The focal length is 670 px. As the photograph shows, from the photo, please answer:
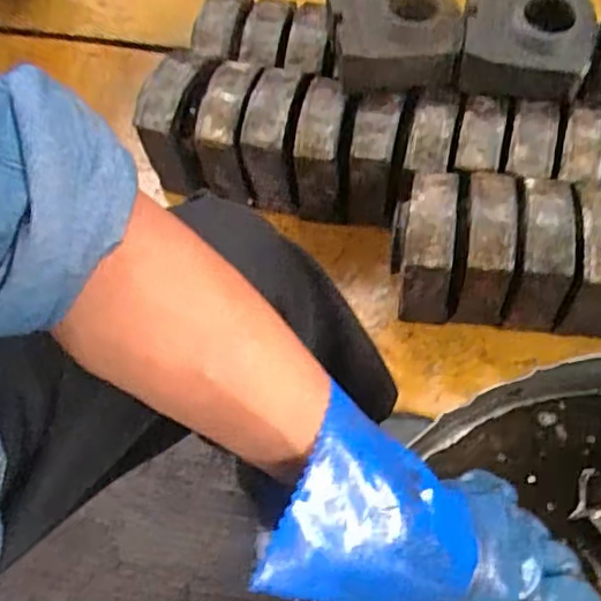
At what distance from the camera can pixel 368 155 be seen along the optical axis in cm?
100.8

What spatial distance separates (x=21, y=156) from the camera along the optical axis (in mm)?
324

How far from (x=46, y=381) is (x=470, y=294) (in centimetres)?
63.3

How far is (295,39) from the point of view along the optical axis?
3.641 ft

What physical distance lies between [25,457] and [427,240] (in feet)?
1.84

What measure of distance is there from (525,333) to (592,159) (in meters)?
0.26

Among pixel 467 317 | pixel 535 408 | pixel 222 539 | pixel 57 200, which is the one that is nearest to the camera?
pixel 57 200

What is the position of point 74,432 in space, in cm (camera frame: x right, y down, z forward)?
(-14.5, 8.7, 45.4)

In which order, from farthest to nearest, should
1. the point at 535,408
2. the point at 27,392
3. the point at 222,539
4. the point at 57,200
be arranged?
the point at 222,539, the point at 535,408, the point at 27,392, the point at 57,200

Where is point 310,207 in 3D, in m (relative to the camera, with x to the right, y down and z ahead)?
(0.022, -0.149, 1.106)

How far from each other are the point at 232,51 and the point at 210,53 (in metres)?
0.04

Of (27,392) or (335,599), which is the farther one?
(27,392)

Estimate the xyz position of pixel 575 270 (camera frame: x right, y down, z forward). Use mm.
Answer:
(356, -38, 841)

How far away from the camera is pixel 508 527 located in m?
0.40

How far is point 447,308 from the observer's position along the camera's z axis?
38.66 inches

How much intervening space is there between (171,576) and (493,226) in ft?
2.00

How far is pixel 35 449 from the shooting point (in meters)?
0.46

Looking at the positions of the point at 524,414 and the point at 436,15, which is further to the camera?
the point at 436,15

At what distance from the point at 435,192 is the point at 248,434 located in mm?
640

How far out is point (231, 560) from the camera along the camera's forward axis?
0.85m

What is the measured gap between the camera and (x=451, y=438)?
57.2 centimetres

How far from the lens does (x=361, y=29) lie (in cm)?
98.5

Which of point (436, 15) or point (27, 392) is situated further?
point (436, 15)
